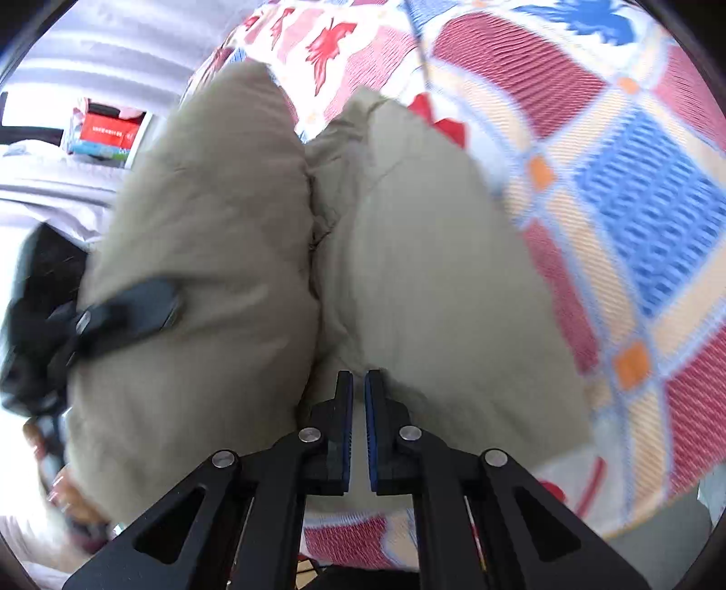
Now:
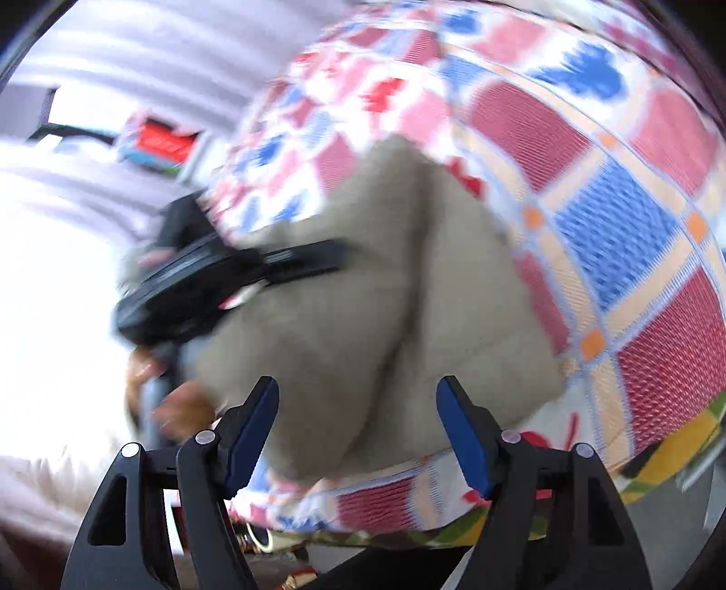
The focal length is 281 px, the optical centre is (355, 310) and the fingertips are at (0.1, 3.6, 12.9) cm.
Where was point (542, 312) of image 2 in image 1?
[560, 312]
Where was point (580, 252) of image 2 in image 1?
[612, 226]
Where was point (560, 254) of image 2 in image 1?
[583, 227]
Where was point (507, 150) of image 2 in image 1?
[495, 84]
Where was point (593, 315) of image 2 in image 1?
[633, 321]
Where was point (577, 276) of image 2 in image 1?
[609, 260]
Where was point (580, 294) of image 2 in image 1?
[614, 288]
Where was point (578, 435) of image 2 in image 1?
[604, 487]
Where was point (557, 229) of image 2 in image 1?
[577, 191]
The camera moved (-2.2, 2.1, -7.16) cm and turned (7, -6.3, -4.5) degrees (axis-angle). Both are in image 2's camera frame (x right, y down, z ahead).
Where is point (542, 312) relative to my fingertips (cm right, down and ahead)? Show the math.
Match in image 1: (560, 312)
Lens distortion: large, but it mostly cancels out here
Without the rotation = (560, 312) rotated by (-7, 6.3, 4.5) degrees = (612, 368)
Parallax in x = 612 - 542 = 70 px
Pixels from centre = 612 - 355 = 257 px
Depth = (focal length * move right - pixels from centre * move ahead) / parallax = (281 * (-2.2) - 257 * (-7.16)) / 70 = (-618.2 - (-1840.12)) / 70 = 1221.92 / 70 = 17.5 cm
Right of the camera ~ 13.9 cm
Down from the camera ~ 0.2 cm
From the fingertips = (right, down, depth) - fingertips = (13.9, 0.2, 17.5) - (0.1, 3.6, 12.9) = (13.8, -3.4, 4.6) cm
Between the fingers? no
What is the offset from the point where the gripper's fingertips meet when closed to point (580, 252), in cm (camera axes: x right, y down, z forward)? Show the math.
Match in image 1: (612, 226)
Lens distortion: too large to triangulate
Estimated depth ~ 15.3 cm
Right of the camera ~ 16.5 cm
Down from the camera ~ -4.2 cm
From the fingertips = (right, down, depth) - fingertips = (16.5, -4.2, 15.3) - (0.1, 3.6, 12.9) = (16.4, -7.8, 2.4) cm
Between the fingers? no
